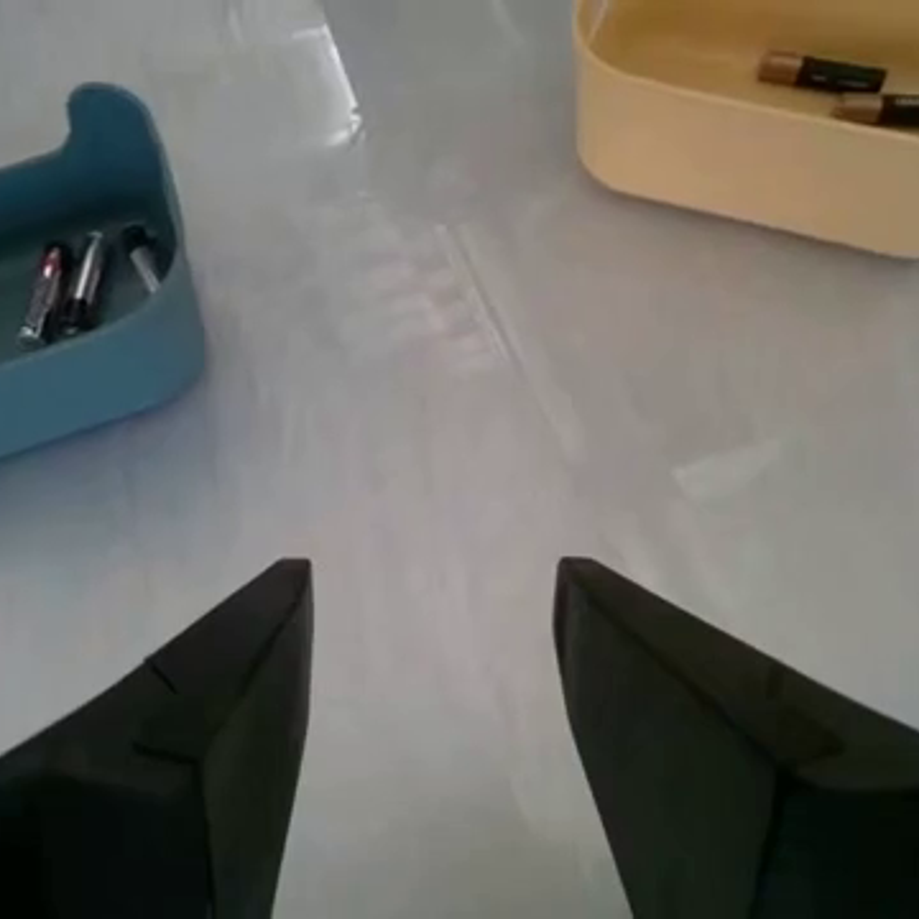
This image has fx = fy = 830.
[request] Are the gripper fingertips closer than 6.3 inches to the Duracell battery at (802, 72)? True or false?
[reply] False.
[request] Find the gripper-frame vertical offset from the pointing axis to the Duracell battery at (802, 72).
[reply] Up: 3.3 inches.
